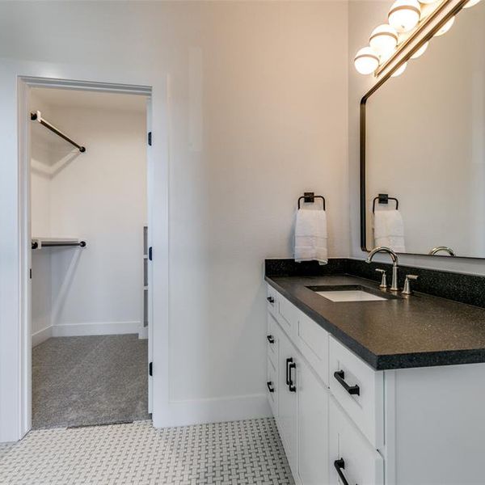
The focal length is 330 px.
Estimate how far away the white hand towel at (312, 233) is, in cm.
190.7
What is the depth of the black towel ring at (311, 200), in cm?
201.2
